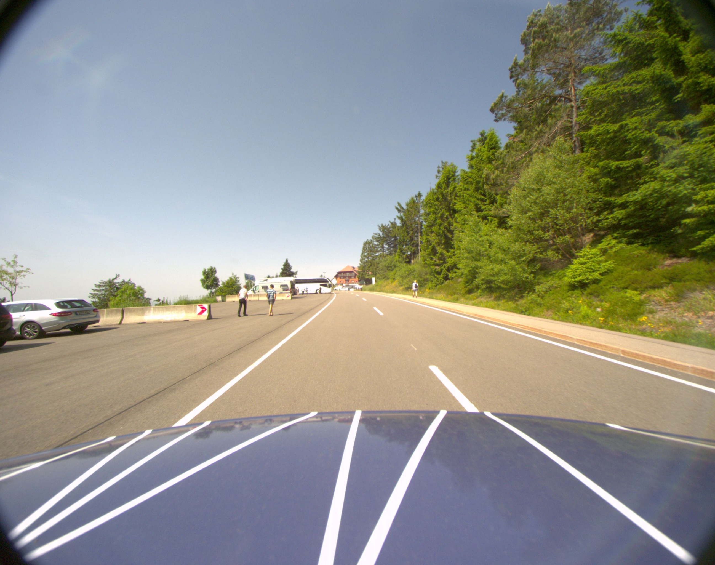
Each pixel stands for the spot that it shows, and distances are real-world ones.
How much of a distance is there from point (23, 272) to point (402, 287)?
1507 inches

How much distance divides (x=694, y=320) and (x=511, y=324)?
3995 mm

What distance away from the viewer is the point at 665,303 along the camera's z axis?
7113 millimetres

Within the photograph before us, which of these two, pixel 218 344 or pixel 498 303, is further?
pixel 498 303

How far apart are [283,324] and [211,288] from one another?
27006mm

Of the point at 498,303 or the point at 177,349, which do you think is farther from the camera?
the point at 498,303

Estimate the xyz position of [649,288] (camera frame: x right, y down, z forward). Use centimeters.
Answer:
(905, 9, 781)

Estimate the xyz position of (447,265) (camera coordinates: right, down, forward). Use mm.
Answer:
(10039, -2288, 28562)

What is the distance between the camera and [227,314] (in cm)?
1615

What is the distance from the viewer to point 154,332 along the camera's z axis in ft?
33.6

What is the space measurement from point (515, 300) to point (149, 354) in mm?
15955

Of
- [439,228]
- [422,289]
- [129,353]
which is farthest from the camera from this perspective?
[422,289]

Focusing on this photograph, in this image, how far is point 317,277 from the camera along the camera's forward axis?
52.6 metres

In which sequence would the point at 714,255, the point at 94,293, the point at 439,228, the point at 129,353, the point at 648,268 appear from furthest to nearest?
the point at 94,293 > the point at 439,228 > the point at 648,268 > the point at 714,255 > the point at 129,353

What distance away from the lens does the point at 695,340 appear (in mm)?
5861

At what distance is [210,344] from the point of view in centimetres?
763

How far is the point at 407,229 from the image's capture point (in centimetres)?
4903

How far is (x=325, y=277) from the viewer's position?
2078 inches

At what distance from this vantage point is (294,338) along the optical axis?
8091 mm

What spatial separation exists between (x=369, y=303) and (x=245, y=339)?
13302mm

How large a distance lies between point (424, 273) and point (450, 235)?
9.53 m

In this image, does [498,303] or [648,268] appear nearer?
[648,268]

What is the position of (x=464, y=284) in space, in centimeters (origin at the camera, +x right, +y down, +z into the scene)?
(907, -12, 2153)
